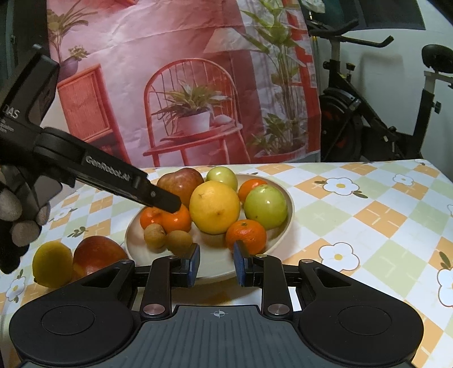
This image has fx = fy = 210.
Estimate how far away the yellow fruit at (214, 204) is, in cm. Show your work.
Physical span: about 5.3 cm
Endpoints: (196, 225), (231, 188)
Span in pixels = sqrt((231 - 196)^2 + (225 - 188)^2) = 51 px
Depth = focal length * physical span / span in pixels = 210 * 5.3 / 51 = 21.8 cm
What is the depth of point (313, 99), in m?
0.990
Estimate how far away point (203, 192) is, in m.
0.210
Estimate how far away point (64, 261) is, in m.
0.194
